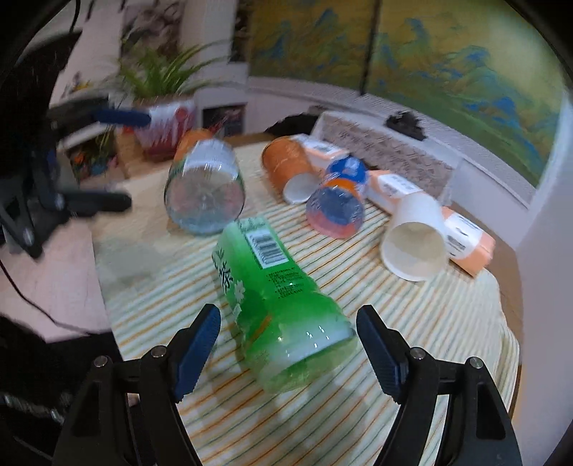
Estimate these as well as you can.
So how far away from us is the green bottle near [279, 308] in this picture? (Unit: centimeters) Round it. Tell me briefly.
Close to 11 centimetres.

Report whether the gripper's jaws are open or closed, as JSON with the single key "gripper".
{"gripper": "open"}

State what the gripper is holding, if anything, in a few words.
Nothing

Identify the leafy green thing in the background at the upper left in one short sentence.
It is a potted plant.

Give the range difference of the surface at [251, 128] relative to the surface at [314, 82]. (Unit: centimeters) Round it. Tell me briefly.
Just about 87 centimetres.

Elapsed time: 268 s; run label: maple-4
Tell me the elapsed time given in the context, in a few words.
268 s

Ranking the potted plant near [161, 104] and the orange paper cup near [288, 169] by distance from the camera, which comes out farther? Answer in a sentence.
The potted plant is further.

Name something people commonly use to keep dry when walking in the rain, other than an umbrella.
A raincoat

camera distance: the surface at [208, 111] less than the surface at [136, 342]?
no

